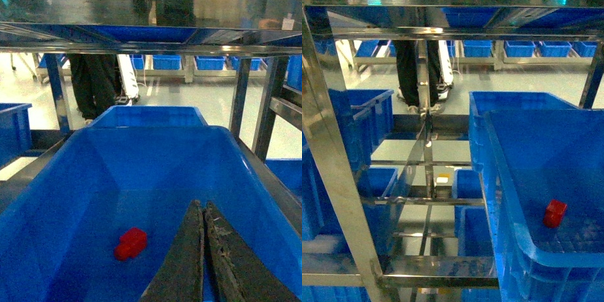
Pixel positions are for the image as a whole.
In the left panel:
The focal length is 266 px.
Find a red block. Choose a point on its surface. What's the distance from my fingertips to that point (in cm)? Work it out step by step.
Where the fingertips would meet: at (201, 209), depth ~ 10.1 cm
Red block: at (131, 243), depth ~ 45.1 cm
Ahead = object depth - fingertip depth = 45.1 - 10.1 = 35.0 cm
Right of the fingertips ~ -8.7 cm
Down from the fingertips ~ 13.7 cm
Total distance = sqrt(ahead**2 + right**2 + down**2) = sqrt(35.0**2 + (-8.7)**2 + 13.7**2) = 38.6 cm
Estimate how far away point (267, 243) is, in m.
0.314
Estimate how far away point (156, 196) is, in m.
0.637
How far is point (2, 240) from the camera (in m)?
0.281
